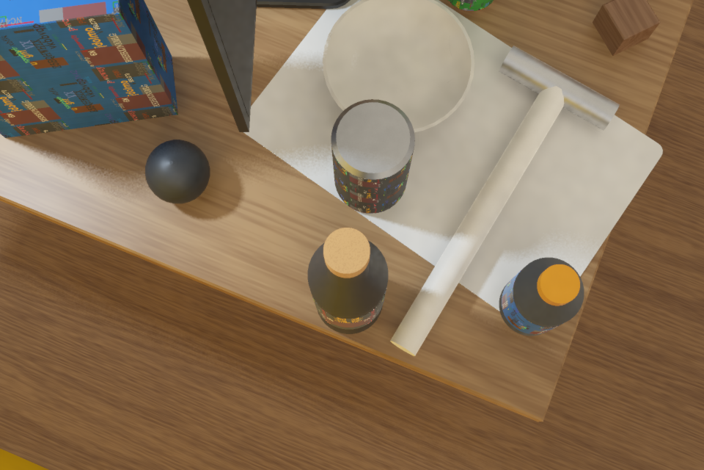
<question>What's the distance to the cube located at (625, 23) from the camera position?</question>
<answer>Looks like 81.0 cm.</answer>
<question>Along the viewing direction, how far away is the point at (281, 206)?</question>
<answer>Its depth is about 81.5 cm.</answer>
<question>What's the camera's distance to the hammer located at (501, 183)?</question>
<answer>It's about 79.1 cm away.</answer>
<question>The cube located at (625, 23) from the ball located at (177, 171), distance?</question>
<answer>They're about 42.1 cm apart.</answer>
<question>What's the depth of the can located at (372, 155) in this frame?</question>
<answer>Depth: 69.6 cm.</answer>
<question>Say the depth of the ball located at (177, 171).</question>
<answer>76.5 cm.</answer>
<question>Between the point at (139, 77) and the point at (562, 76), how far is it?</question>
<answer>It's about 37.3 cm.</answer>
<question>Give the 3D distance separating the hammer located at (501, 183) and the can located at (372, 155).</question>
<answer>My estimate is 15.1 cm.</answer>
